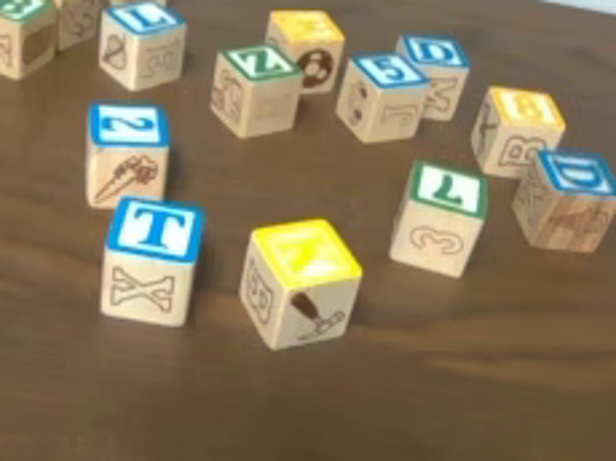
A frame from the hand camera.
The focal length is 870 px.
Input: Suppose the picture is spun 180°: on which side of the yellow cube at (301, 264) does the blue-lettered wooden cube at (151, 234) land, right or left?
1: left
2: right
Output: 2
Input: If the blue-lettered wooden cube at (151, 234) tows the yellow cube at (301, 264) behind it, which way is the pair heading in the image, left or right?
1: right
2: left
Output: 2
